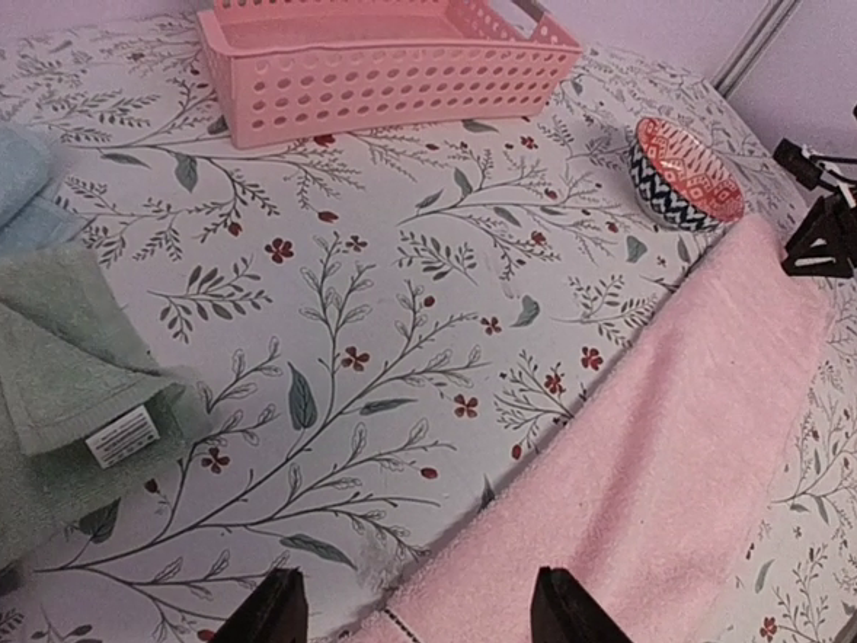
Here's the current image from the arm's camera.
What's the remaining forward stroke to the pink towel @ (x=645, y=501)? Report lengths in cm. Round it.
13 cm

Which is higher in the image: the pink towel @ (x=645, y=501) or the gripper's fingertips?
the pink towel @ (x=645, y=501)

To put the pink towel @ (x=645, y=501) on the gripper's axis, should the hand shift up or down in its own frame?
down

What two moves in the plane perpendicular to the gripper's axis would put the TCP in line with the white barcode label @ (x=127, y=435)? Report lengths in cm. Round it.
left 12 cm and down 3 cm

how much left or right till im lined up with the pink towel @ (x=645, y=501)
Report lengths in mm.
right 128 mm

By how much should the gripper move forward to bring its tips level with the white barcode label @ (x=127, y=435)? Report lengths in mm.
85 mm

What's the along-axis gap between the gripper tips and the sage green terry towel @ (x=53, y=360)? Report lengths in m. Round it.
0.10 m

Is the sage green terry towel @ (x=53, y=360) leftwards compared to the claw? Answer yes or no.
yes

